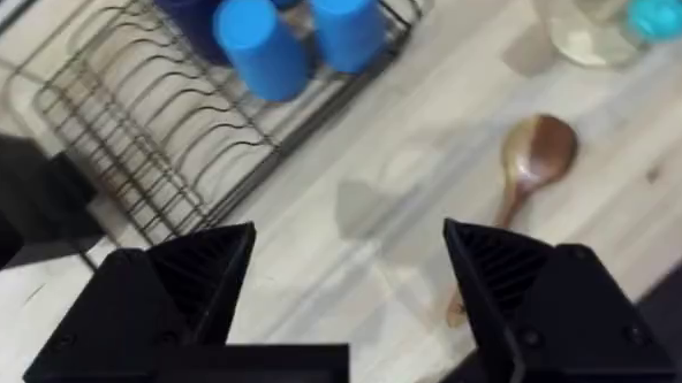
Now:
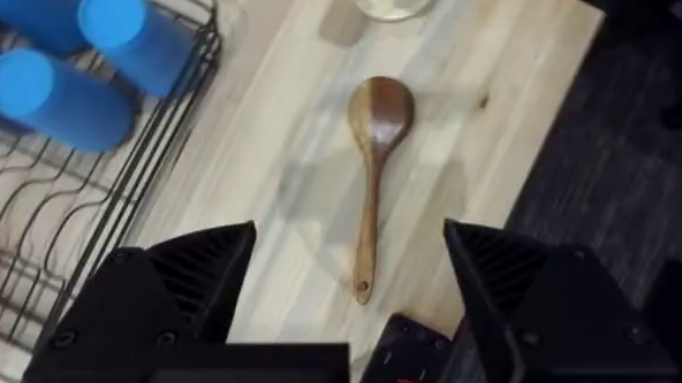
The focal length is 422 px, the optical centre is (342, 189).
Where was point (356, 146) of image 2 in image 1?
[502, 175]
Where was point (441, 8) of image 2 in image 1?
[641, 68]
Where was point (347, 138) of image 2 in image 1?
[495, 164]
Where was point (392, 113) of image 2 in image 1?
[550, 154]
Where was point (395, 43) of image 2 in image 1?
[578, 87]
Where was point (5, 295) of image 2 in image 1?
[150, 193]
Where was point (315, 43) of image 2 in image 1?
[496, 63]
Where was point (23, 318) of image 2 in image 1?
[158, 218]
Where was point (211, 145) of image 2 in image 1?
[365, 127]
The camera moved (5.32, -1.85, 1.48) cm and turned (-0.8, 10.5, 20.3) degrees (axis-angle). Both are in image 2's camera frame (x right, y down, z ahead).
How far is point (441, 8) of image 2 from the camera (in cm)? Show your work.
In image 1: (641, 68)
Lens distortion: small
Without the rotation = (641, 68) rotated by (0.8, -10.5, -20.3) degrees = (486, -2)
Disparity in x = 486 - 441 = 45 px
Pixels from centre = 486 - 342 = 144 px
Depth = (focal length * move right - pixels from centre * move ahead) / disparity = (422 * 5.32 - 144 * 1.48) / 45 = (2245.04 - 213.12) / 45 = 2031.92 / 45 = 45.2 cm
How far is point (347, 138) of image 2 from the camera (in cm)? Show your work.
In image 1: (495, 164)
Lens distortion: small
Without the rotation = (495, 164) rotated by (0.8, -10.5, -20.3) degrees = (396, 123)
Disparity in x = 396 - 347 = 49 px
Pixels from centre = 396 - 342 = 54 px
Depth = (focal length * move right - pixels from centre * move ahead) / disparity = (422 * 5.32 - 54 * 1.48) / 49 = (2245.04 - 79.92) / 49 = 2165.12 / 49 = 44.2 cm
